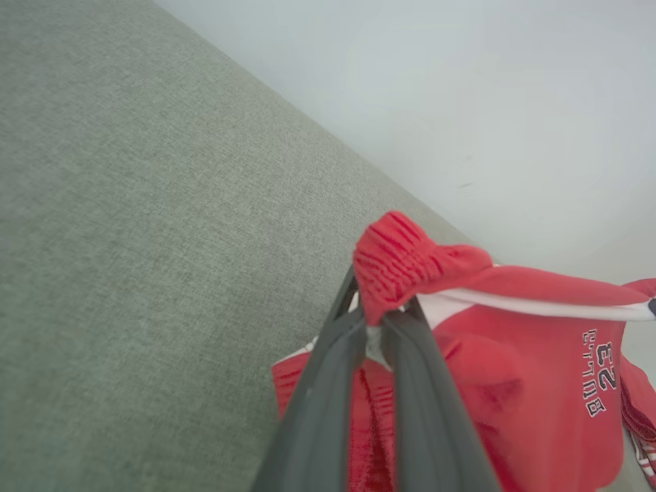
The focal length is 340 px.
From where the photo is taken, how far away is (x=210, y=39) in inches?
16.54

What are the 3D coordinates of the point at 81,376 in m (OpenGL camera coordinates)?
(-0.075, -0.040, -0.106)

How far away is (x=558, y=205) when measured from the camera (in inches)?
19.76

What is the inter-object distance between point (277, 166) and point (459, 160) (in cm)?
35.3

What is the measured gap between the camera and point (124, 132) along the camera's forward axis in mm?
168

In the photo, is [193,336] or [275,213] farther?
[275,213]

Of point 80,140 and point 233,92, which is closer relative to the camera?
point 80,140

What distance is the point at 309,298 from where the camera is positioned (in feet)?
0.555

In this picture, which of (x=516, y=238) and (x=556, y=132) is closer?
(x=556, y=132)

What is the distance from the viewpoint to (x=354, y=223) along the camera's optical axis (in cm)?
23.3

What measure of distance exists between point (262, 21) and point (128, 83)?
10.80 inches

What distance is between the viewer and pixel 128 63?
200 mm

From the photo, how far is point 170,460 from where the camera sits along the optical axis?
105mm

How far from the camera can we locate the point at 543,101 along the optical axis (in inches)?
15.96

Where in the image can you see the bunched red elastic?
[403,262]

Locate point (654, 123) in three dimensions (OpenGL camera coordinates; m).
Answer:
(0.455, 0.174, -0.396)

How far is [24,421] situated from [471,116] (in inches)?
19.50

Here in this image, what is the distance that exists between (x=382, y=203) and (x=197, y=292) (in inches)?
7.22
